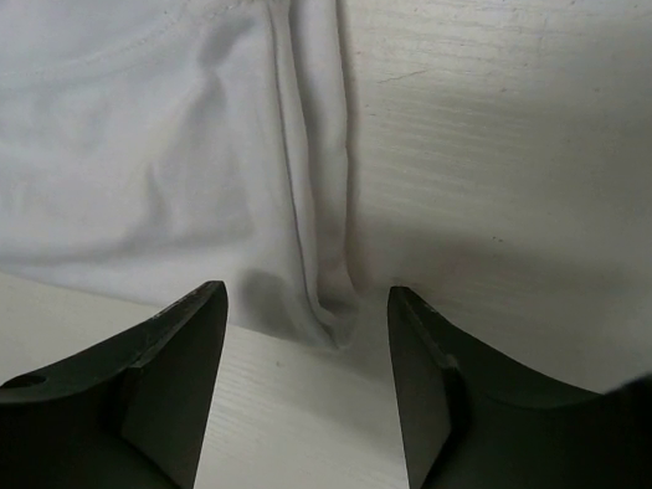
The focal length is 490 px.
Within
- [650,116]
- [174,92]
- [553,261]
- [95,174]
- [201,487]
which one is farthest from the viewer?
[201,487]

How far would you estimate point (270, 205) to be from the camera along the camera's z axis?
0.510ft

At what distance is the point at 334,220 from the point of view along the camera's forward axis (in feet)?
0.503

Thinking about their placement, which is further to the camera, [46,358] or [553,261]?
[46,358]

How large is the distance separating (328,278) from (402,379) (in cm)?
4.7

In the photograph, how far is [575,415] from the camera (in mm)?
43

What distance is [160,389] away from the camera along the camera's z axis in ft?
0.301

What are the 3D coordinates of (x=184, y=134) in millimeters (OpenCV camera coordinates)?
(-47, -37, 161)

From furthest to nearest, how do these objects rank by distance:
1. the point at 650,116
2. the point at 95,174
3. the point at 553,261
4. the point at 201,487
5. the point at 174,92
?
the point at 201,487 > the point at 95,174 > the point at 174,92 > the point at 553,261 > the point at 650,116

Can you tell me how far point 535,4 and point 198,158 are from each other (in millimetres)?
108

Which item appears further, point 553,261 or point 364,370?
point 364,370

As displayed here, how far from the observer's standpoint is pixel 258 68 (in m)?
0.140

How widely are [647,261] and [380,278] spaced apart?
0.073 metres

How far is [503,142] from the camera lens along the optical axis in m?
0.125

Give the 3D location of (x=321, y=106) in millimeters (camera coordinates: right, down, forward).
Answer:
(-1, -41, 142)

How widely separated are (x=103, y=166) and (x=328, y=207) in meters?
0.096

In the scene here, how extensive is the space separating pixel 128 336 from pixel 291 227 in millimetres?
67

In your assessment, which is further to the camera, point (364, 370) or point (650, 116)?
point (364, 370)

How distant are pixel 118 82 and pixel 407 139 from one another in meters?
0.105

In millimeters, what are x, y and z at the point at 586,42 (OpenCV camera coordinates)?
(59, -46, 109)

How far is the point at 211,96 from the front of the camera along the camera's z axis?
5.96 inches

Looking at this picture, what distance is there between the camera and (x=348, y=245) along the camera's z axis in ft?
0.516

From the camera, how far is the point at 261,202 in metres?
0.157
